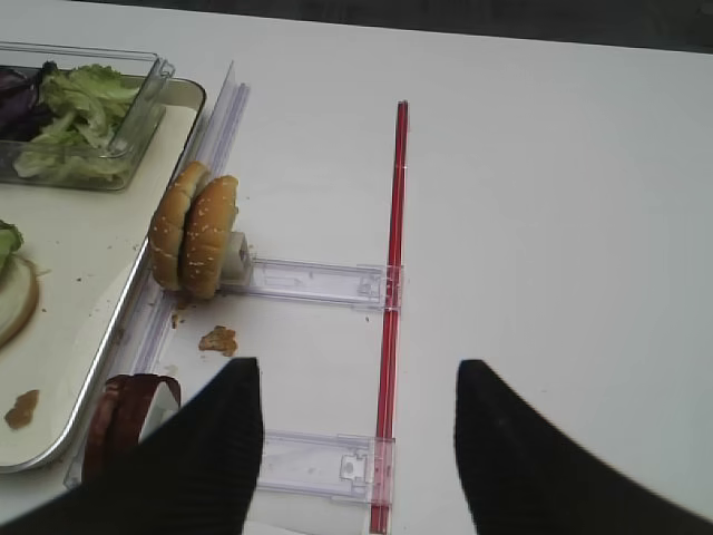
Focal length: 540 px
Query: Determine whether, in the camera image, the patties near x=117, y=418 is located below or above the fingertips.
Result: below
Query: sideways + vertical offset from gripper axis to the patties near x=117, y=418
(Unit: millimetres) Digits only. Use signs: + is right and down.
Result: [-127, +121]
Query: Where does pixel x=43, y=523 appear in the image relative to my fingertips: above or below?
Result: below
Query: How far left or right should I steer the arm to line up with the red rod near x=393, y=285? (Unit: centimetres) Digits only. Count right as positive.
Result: +2.8
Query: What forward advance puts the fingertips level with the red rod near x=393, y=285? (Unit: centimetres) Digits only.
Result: 27.3
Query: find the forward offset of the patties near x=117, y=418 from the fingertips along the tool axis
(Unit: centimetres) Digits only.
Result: 13.3
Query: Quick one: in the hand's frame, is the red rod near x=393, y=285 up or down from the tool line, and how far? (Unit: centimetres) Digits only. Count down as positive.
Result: +11.1
